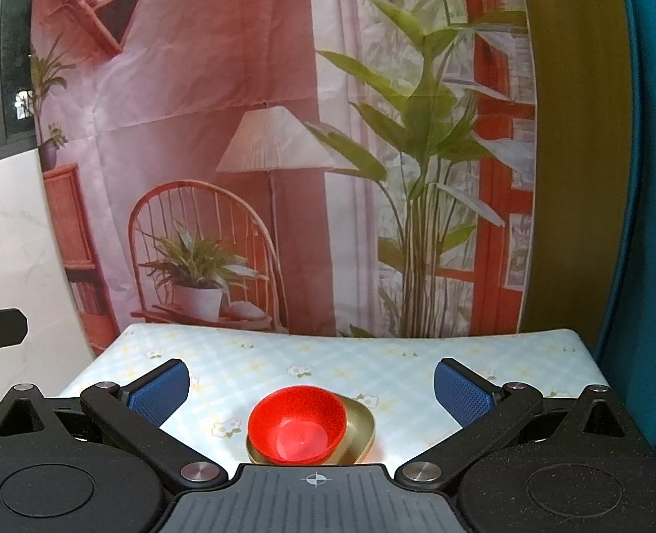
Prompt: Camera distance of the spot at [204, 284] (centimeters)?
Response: 84.7 centimeters

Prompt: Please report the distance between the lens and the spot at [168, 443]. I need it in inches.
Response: 2.5 inches

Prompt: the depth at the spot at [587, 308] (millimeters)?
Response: 699 millimeters

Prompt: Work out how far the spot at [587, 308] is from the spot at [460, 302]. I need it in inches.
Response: 12.7 inches

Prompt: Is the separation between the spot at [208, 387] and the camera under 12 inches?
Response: no

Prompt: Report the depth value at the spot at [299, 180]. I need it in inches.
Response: 27.6 inches

